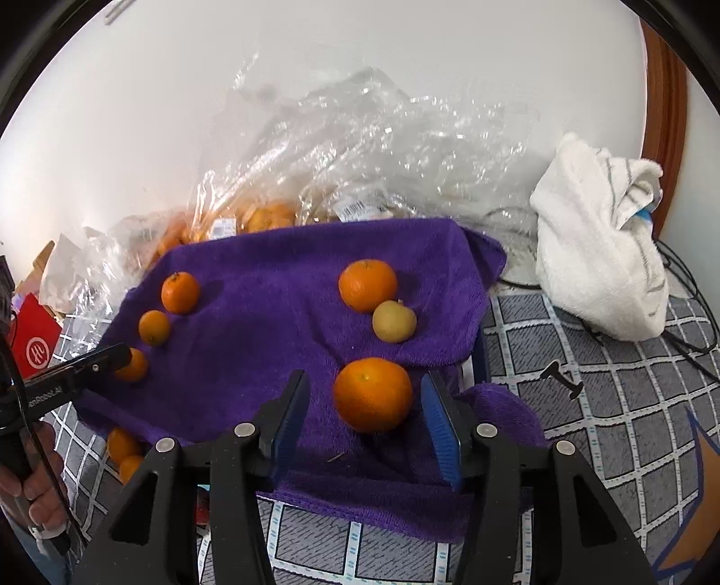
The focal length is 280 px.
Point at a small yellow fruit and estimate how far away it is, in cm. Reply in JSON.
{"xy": [393, 321], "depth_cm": 16.6}
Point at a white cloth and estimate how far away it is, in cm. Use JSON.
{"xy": [598, 251], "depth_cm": 13.3}
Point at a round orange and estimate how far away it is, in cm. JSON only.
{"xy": [373, 394], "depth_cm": 12.5}
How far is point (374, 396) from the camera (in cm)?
12.5
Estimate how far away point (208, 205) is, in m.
0.324
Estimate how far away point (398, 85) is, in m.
0.249
